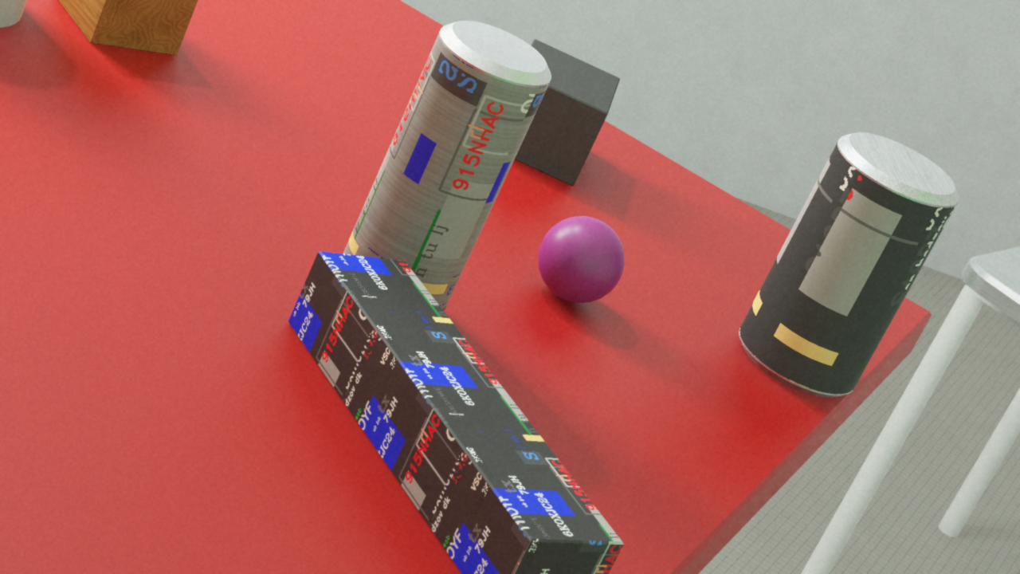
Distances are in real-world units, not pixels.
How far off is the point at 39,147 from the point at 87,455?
24.4cm

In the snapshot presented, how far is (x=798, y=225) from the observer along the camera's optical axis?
3.837ft

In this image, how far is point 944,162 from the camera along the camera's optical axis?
3833mm

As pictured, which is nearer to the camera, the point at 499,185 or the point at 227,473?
the point at 227,473

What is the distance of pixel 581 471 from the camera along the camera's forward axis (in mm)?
1013

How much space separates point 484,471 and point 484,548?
1.17 inches

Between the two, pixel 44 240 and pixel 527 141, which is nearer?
pixel 44 240

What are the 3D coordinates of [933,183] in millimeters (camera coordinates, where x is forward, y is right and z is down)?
(1150, 208, -51)

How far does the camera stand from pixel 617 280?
3.766 ft

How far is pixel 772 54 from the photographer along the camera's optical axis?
12.208 ft

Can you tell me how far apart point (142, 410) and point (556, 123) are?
16.89 inches

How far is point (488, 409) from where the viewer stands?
944 millimetres

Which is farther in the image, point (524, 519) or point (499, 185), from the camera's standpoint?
point (499, 185)

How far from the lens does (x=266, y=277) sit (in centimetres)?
105.0

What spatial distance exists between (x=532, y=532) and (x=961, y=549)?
7.423 ft

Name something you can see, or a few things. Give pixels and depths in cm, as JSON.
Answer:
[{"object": "can", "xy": [847, 265], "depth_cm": 114.7}]

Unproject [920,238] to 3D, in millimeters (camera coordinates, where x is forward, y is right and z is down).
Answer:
(1145, 201, -24)

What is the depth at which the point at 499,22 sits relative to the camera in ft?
12.012
